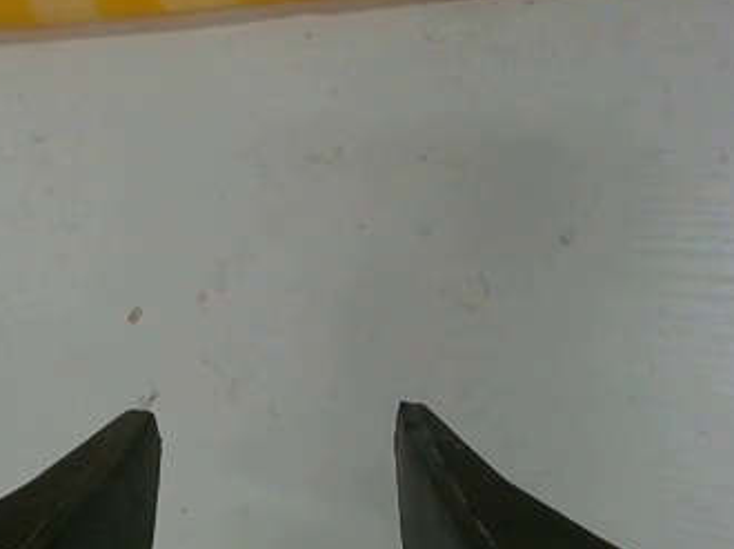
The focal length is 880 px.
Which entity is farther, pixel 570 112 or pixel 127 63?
pixel 127 63

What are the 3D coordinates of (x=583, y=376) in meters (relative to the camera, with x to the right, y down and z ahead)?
(0.050, 0.024, 0.208)

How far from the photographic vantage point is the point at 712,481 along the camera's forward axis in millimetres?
193

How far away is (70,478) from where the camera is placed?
0.11 meters

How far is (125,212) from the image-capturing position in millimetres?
273

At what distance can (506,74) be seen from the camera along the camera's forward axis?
23.1 cm

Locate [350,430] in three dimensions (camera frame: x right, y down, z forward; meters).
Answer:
(-0.005, 0.041, 0.229)

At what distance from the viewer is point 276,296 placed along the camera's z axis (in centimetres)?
24.5

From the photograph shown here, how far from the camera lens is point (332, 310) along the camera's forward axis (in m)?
0.24

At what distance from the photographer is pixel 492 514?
95 millimetres

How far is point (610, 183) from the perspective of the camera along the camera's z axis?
215 mm

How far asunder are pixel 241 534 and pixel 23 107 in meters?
0.17

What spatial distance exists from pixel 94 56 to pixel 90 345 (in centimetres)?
9.7

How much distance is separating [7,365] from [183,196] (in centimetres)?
8.4

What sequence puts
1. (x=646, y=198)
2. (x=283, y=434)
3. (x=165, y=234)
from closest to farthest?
(x=646, y=198), (x=283, y=434), (x=165, y=234)

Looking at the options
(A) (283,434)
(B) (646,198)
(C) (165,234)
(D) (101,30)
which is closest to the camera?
(B) (646,198)

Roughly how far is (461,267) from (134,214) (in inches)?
4.24

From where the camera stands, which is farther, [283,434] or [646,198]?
[283,434]

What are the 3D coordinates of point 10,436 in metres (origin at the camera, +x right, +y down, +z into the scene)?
(-0.116, 0.053, 0.275)

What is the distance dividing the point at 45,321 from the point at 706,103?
0.663 feet

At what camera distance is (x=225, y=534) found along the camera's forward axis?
0.779ft

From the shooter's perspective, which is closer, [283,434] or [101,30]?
[283,434]

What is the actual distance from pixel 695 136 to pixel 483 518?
0.14m
